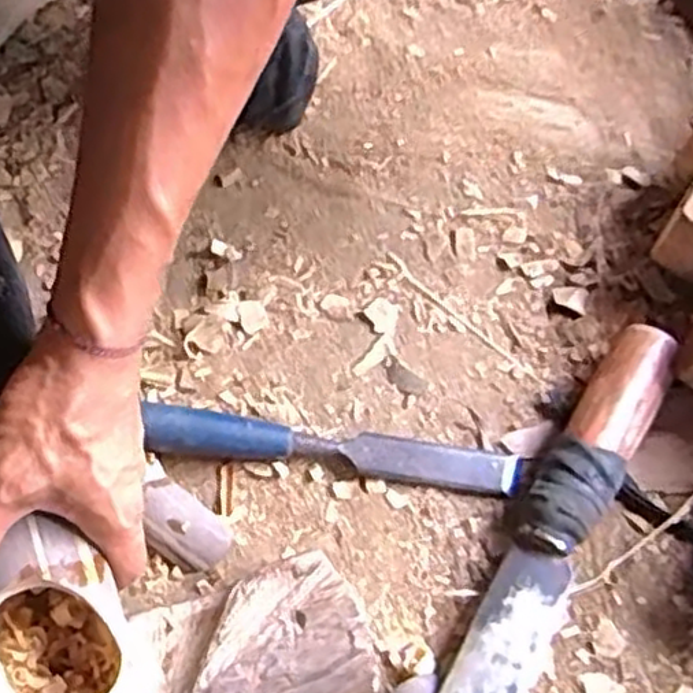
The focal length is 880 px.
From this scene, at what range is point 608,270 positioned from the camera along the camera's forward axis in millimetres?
572

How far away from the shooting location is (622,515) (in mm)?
506

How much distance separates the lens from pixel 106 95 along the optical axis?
317mm

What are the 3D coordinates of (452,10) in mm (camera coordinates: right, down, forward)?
(69, -235, 674)

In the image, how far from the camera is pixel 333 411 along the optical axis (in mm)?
507

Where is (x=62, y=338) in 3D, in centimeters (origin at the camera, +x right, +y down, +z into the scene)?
(-11.1, -0.3, 32.9)

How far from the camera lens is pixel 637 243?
589mm

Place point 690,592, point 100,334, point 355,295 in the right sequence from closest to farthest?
point 100,334 → point 690,592 → point 355,295

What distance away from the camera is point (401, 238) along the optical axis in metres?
0.568

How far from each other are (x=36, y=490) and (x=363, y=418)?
0.721ft

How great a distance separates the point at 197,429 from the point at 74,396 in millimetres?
144

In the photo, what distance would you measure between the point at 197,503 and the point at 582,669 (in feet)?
0.711

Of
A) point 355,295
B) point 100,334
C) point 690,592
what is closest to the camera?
point 100,334

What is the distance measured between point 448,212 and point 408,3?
0.186 m

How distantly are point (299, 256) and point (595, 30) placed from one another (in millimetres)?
281

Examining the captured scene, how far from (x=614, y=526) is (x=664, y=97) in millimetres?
307

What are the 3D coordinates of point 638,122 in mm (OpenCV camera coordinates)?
(185, -143, 638)

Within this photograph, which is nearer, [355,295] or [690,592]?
[690,592]

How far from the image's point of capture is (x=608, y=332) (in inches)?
21.82

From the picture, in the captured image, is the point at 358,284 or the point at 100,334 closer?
the point at 100,334

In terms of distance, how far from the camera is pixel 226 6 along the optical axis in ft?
0.963

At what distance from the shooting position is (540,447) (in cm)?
51.4
